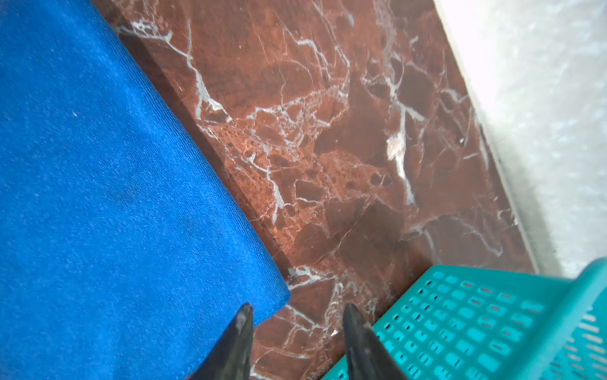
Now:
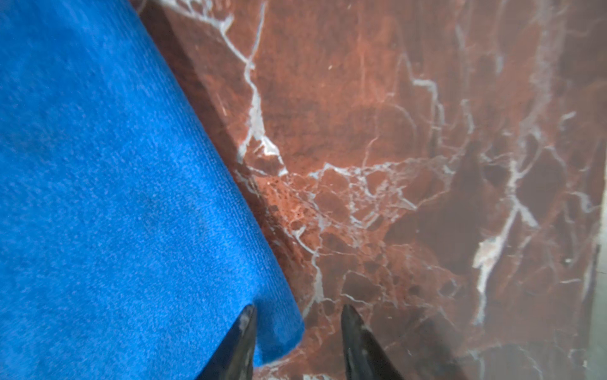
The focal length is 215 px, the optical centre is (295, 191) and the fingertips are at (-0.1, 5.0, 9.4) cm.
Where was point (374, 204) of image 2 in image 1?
[298, 128]
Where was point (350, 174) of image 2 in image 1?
[275, 111]
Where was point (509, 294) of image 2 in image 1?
[426, 175]
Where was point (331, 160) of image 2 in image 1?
[259, 104]
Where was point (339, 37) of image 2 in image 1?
[240, 28]
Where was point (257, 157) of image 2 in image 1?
[209, 113]
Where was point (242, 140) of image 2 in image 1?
[196, 104]
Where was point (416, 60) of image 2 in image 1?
[294, 29]
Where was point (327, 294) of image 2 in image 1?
[286, 200]
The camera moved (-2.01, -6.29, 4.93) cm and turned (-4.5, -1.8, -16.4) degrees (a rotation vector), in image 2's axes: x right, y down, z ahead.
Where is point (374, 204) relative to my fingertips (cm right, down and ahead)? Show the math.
Same point in image 1: (298, 128)
Lens distortion: small
With the camera's turn undone = (298, 128) rotated by (4.5, 1.8, 16.4) degrees = (325, 114)
Disparity in y = 114 - 204 = -90 px
Pixels from centre = 114 - 191 = -77 px
Depth = (focal length × move down - pixels from centre × move ahead) / disparity = (215 × (-6.29) - (-77) × 4.93) / (-90) = (-1352.35 - (-379.61)) / (-90) = -972.74 / (-90) = 10.8 cm
Right of the camera = (x - centre x) × depth / focal length = (374 - 295) × 10.8 / 215 = 4.0 cm
Down from the camera = (y - centre y) × depth / focal length = (204 - 191) × 10.8 / 215 = 0.7 cm
Offset = (right, down, depth) - fingertips = (4.0, 0.7, 10.8) - (-0.1, 5.0, 9.4) = (4.1, -4.3, 1.4) cm
Would closing now pinch that exact spot? no
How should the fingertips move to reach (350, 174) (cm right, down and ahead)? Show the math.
Same point in image 1: (275, 111)
Lens distortion: small
With the camera's turn undone = (275, 111) rotated by (4.5, 1.8, 16.4) degrees = (308, 90)
Disparity in y = 90 - 174 = -84 px
Pixels from centre = 90 - 191 = -101 px
Depth = (focal length × move down - pixels from centre × move ahead) / disparity = (215 × (-6.29) - (-101) × 4.93) / (-84) = (-1352.35 - (-497.93)) / (-84) = -854.42 / (-84) = 10.2 cm
Right of the camera = (x - centre x) × depth / focal length = (350 - 295) × 10.2 / 215 = 2.6 cm
Down from the camera = (y - centre y) × depth / focal length = (174 - 191) × 10.2 / 215 = -0.8 cm
Offset = (right, down, depth) - fingertips = (2.6, -0.8, 10.2) - (-0.1, 5.0, 9.4) = (2.7, -5.8, 0.8) cm
Would closing now pinch that exact spot? no
